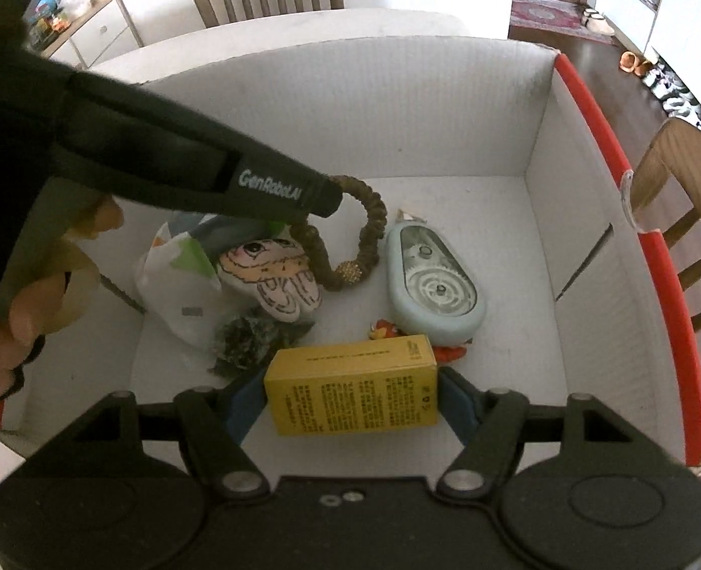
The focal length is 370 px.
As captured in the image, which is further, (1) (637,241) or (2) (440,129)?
(2) (440,129)

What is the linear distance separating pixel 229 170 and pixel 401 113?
166 mm

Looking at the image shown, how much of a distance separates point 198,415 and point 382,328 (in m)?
0.116

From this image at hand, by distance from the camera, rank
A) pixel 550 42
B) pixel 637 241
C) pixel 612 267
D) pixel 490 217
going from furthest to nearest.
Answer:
pixel 550 42
pixel 490 217
pixel 612 267
pixel 637 241

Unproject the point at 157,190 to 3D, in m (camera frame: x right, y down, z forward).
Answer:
(-0.036, -0.017, 0.062)

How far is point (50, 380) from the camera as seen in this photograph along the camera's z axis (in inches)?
5.49

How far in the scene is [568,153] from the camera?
16.3cm

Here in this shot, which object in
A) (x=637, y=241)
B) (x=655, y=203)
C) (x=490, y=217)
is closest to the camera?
(x=637, y=241)

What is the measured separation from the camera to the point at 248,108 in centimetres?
20.2

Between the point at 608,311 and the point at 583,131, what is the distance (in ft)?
0.275

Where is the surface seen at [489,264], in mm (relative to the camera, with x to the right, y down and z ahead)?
(84, -13, 217)

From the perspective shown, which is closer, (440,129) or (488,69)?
(488,69)

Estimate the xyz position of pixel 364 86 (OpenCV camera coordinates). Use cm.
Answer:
(0.8, -11.1, 18.9)

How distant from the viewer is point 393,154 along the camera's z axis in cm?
23.5

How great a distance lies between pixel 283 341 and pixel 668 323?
16.9 centimetres

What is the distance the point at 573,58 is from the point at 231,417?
2295 mm

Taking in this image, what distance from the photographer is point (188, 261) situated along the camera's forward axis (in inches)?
7.19

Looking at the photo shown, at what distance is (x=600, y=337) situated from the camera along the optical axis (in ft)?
0.470

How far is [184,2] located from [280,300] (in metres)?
1.282

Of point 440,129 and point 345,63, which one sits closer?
point 345,63

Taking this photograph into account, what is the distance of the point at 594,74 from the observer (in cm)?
145.3

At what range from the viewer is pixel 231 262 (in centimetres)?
18.8

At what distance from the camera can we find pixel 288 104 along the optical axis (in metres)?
0.201
